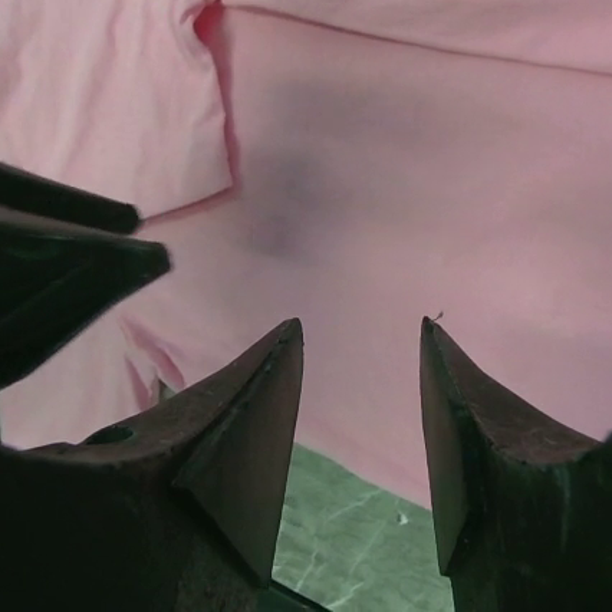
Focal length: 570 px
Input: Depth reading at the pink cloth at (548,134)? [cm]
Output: approximately 22.3 cm
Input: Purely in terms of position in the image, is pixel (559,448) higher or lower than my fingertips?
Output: lower
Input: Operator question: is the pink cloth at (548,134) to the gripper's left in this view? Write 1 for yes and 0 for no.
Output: 0
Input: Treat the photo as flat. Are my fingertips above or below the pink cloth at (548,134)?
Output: below
